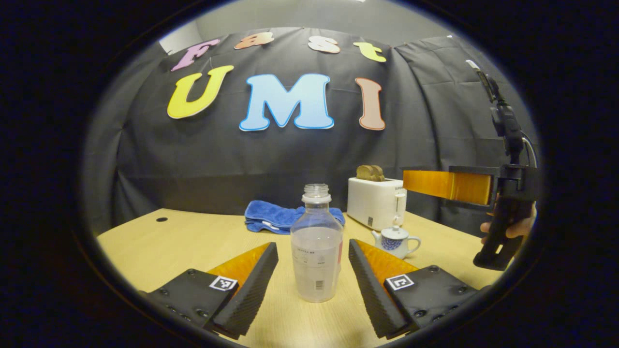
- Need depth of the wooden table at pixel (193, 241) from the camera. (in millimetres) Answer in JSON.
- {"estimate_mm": 324}
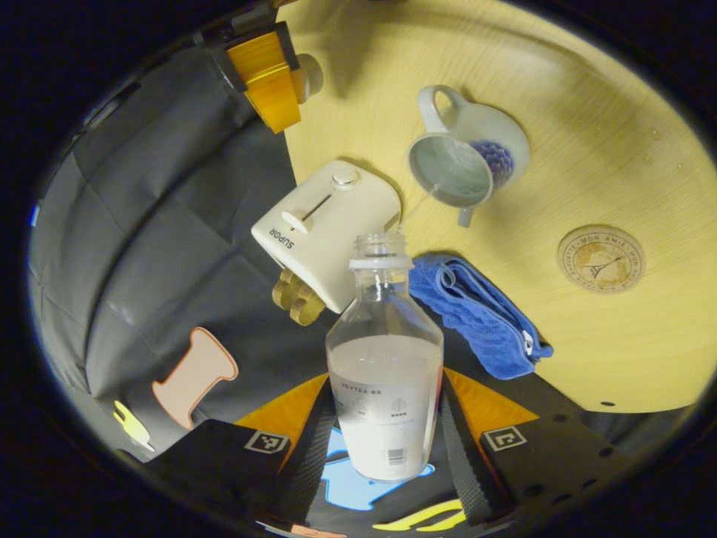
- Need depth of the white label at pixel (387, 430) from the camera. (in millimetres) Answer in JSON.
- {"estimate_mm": 86}
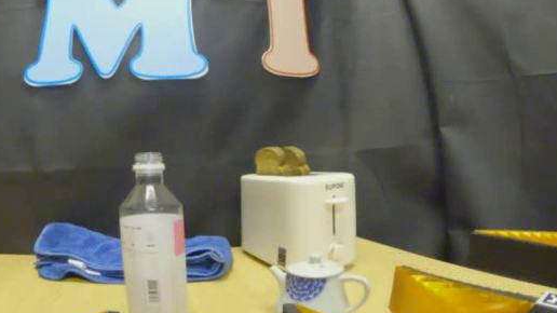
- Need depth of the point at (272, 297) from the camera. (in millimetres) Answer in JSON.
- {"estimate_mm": 473}
